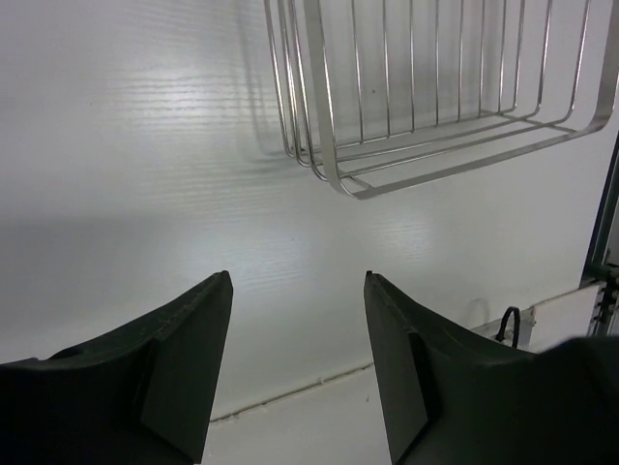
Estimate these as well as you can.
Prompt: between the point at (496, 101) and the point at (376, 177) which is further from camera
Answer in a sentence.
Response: Checking the point at (496, 101) against the point at (376, 177), the farther from the camera turns out to be the point at (496, 101).

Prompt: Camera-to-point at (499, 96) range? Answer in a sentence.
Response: From the lens, the point at (499, 96) is about 16.3in away.

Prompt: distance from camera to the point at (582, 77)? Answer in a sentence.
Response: By my estimate, the point at (582, 77) is 19.3in from the camera.

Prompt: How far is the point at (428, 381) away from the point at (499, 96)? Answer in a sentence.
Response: The distance of the point at (428, 381) from the point at (499, 96) is about 16.9in.

